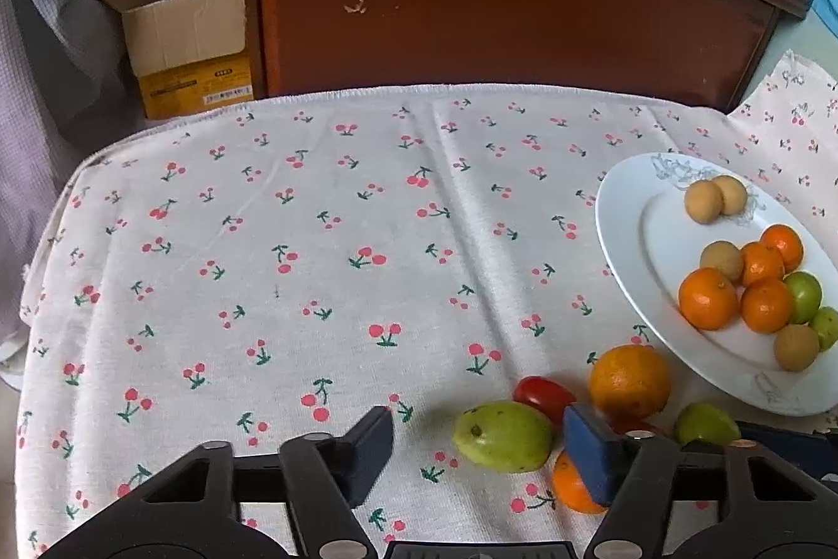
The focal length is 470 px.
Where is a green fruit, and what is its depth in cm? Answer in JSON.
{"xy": [504, 436], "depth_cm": 16.0}
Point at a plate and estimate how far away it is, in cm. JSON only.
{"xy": [650, 240], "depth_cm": 26.3}
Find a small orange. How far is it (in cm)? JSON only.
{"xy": [706, 297], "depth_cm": 21.6}
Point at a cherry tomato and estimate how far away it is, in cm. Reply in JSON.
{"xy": [535, 390], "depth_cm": 18.2}
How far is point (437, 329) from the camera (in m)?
0.208
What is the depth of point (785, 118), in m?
0.356
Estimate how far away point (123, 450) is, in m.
0.142
